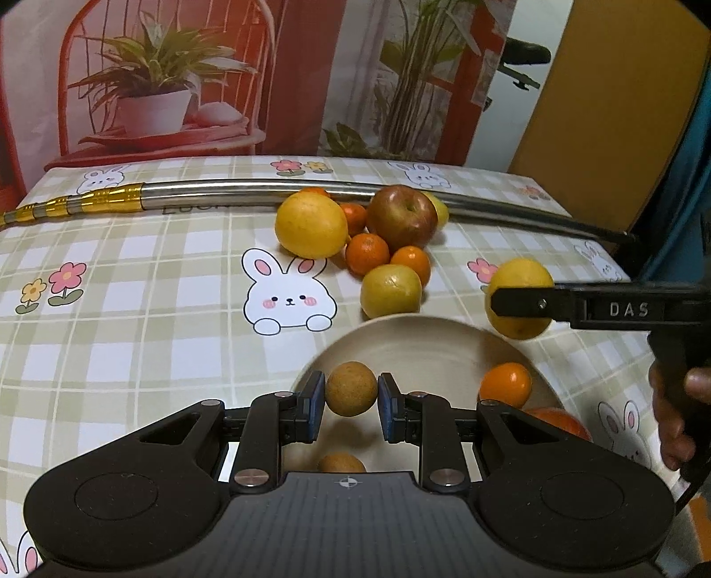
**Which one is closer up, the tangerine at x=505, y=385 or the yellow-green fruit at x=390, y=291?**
tangerine

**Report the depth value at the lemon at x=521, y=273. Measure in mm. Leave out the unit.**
197

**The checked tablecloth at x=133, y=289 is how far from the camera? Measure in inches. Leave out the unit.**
9

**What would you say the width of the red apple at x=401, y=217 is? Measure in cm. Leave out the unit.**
6

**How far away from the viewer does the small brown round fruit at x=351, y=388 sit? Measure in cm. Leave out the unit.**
15

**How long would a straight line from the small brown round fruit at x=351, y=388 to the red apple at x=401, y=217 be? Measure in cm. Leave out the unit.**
17

